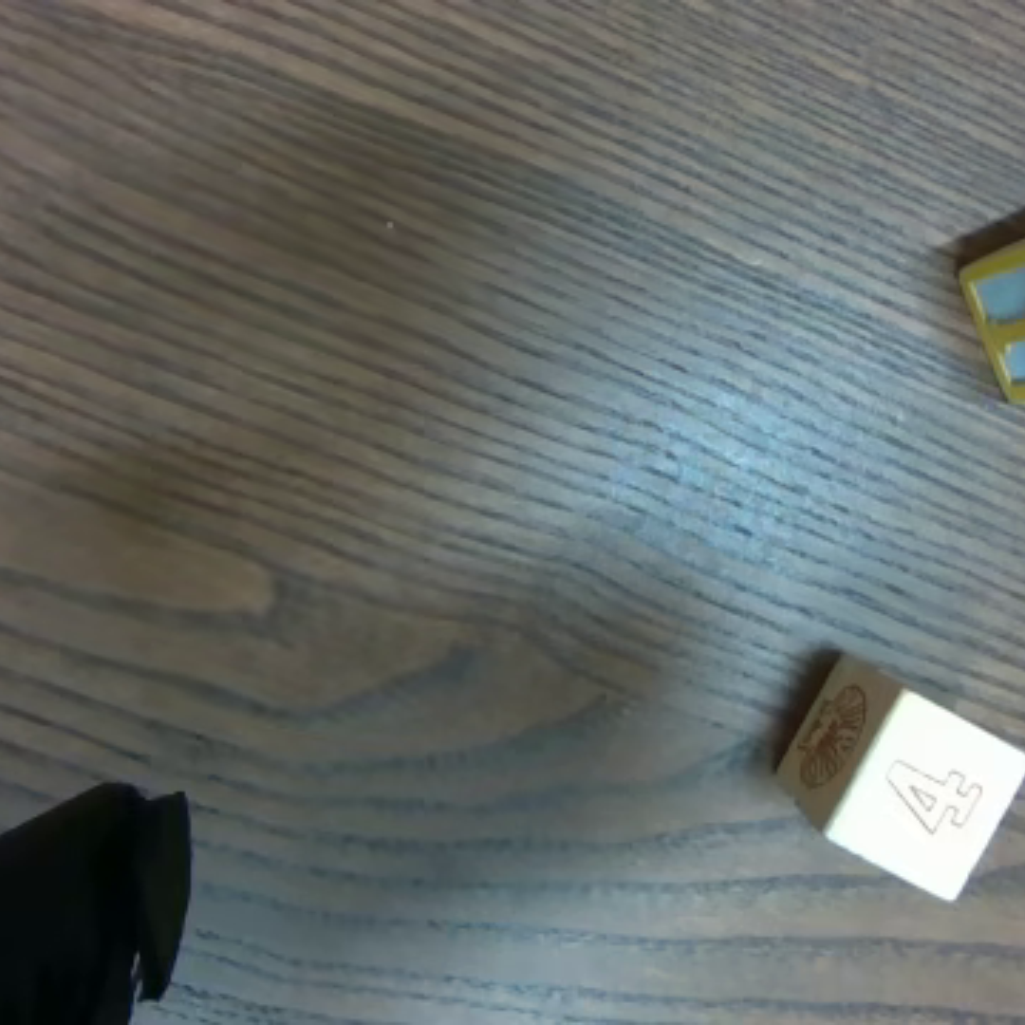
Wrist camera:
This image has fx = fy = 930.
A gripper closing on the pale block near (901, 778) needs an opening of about 3.9 centimeters.
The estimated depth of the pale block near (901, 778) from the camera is 16.2 centimeters.
